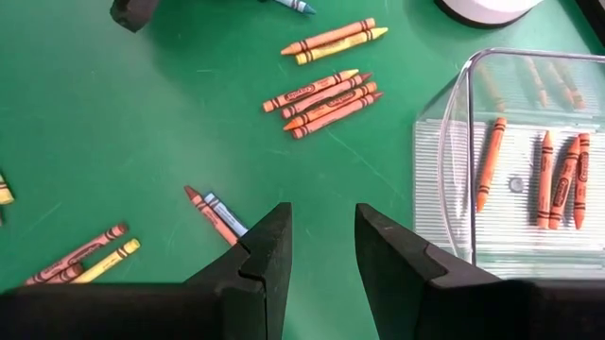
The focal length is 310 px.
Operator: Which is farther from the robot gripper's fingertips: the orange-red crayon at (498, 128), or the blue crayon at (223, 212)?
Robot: The orange-red crayon
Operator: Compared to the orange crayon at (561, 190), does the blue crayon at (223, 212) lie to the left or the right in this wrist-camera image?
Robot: Left
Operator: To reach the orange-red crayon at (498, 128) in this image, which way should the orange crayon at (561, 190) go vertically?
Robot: Up
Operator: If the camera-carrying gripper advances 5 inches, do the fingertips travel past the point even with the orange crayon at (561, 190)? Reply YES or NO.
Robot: NO
